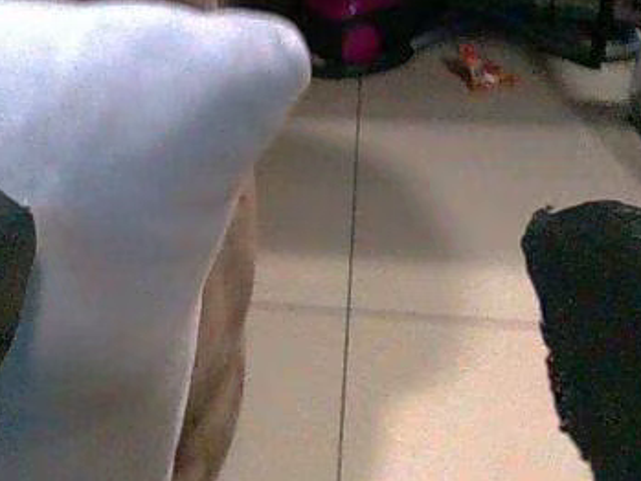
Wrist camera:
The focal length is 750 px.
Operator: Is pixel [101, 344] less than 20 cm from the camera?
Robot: yep
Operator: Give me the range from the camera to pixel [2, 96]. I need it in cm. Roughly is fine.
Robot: Approximately 12 cm.
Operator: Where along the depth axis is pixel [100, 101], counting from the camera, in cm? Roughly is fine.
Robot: Maybe 11 cm.
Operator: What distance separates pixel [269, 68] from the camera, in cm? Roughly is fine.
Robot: I'd estimate 11 cm.
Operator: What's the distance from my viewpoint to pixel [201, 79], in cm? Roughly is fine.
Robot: Around 10 cm.
